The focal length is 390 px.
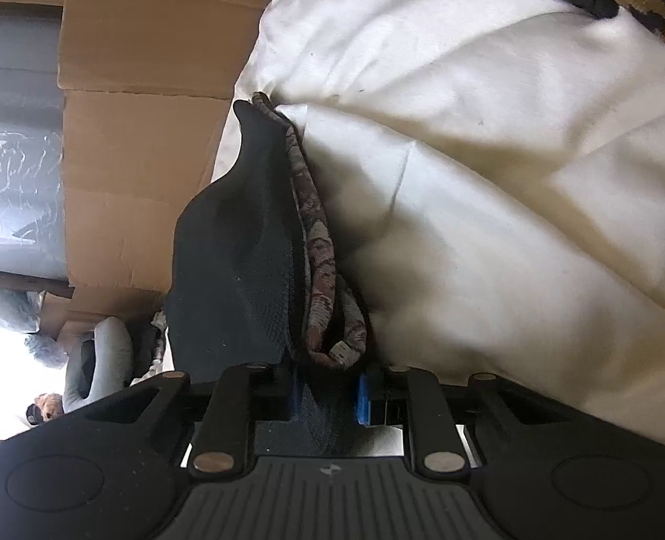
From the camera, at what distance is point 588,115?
2.99 inches

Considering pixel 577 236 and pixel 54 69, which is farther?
pixel 54 69

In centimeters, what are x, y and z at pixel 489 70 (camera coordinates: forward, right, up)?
(10.4, 4.9, 6.2)

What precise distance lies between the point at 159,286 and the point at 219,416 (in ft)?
2.477

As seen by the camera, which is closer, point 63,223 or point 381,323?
point 381,323

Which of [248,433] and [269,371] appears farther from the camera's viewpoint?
[269,371]

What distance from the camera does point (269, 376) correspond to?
95 mm

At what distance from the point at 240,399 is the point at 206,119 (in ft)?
1.334

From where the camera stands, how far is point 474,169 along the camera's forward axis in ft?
0.361

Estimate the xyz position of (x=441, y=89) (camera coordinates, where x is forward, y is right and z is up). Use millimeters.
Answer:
(123, 38, 63)

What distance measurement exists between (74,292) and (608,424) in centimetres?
86.4

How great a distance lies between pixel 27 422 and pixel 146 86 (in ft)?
3.017

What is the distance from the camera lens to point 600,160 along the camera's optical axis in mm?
71

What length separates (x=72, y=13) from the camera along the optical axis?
0.227 metres

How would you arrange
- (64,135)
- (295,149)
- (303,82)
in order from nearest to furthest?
(295,149) → (303,82) → (64,135)

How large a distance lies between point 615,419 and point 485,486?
4.1 cm

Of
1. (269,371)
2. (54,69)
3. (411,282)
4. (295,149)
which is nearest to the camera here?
(269,371)

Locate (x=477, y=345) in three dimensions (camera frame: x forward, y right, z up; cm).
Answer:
(10.3, 4.0, -2.1)

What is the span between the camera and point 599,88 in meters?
0.072

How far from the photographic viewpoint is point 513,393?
0.259ft

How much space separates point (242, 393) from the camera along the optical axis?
80 millimetres

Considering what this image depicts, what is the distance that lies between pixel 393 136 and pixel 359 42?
0.071 metres

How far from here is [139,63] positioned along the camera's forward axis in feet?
1.016
